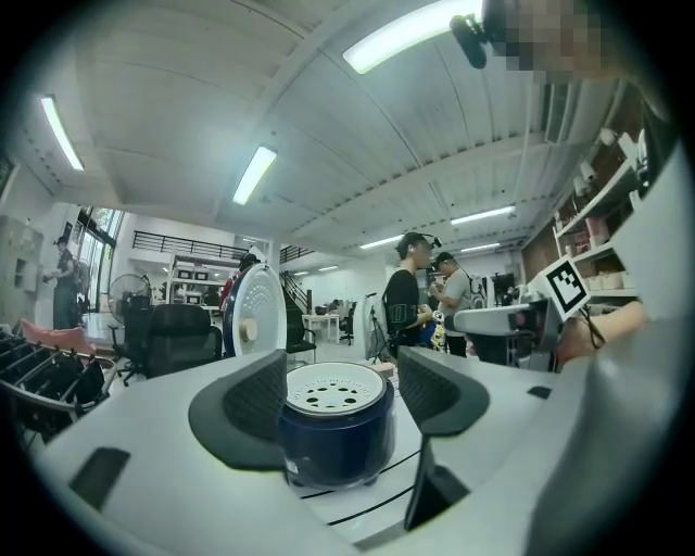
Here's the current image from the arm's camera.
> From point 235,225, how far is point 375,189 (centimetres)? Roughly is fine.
289 cm
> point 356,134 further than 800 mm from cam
yes
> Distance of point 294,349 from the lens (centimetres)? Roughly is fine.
Its depth is about 229 cm.
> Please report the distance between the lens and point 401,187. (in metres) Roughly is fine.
Approximately 2.15 m.
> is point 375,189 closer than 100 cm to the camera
no
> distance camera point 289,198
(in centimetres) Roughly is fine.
Roughly 256 cm from the viewpoint.
